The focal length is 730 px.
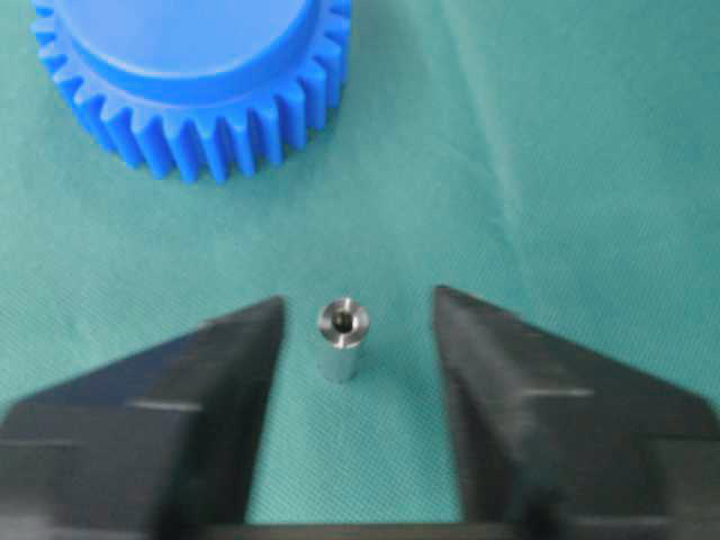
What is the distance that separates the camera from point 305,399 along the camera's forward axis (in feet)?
0.638

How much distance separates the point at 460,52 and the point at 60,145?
0.419 feet

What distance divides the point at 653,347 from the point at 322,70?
0.379ft

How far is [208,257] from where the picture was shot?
0.682 feet

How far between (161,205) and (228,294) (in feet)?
0.113

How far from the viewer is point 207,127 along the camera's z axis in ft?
0.618

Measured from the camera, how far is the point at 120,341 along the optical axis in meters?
0.198

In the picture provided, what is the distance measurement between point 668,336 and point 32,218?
0.182m

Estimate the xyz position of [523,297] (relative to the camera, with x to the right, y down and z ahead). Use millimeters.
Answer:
(46, 5, 202)

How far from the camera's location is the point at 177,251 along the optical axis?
0.208m

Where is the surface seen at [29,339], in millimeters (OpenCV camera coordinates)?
(-88, 16, 197)

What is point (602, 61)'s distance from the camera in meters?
0.235

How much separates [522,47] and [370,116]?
5.6cm

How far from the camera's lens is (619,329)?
7.82 inches

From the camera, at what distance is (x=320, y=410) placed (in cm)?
19.3

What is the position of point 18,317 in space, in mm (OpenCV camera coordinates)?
(-92, 10, 199)

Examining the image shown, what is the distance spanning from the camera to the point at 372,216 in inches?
8.38

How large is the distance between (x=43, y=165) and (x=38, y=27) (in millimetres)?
42
